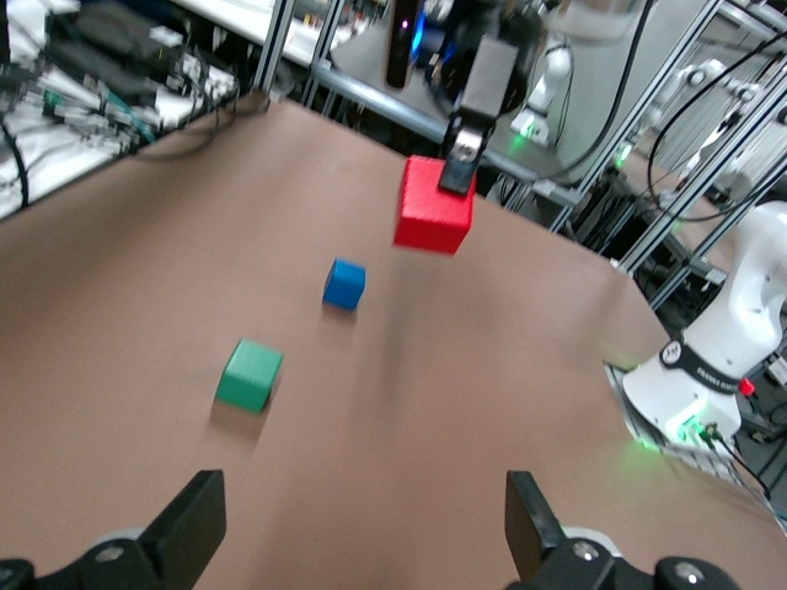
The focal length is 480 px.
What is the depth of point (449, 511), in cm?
51.9
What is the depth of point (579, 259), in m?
1.38
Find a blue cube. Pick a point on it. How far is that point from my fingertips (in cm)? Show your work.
Where the fingertips would meet: pixel (367, 480), depth ≈ 16.4 cm
Blue cube: pixel (346, 284), depth ≈ 68.9 cm
Forward = object depth - fingertip depth = 68.9 - 16.4 = 52.5 cm
Right of the fingertips ≈ -6.4 cm
Down from the fingertips ≈ -8.5 cm
Straight-line distance = √(forward² + right² + down²) = √(52.5² + (-6.4)² + (-8.5)²) = 53.6 cm
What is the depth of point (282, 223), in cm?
82.5
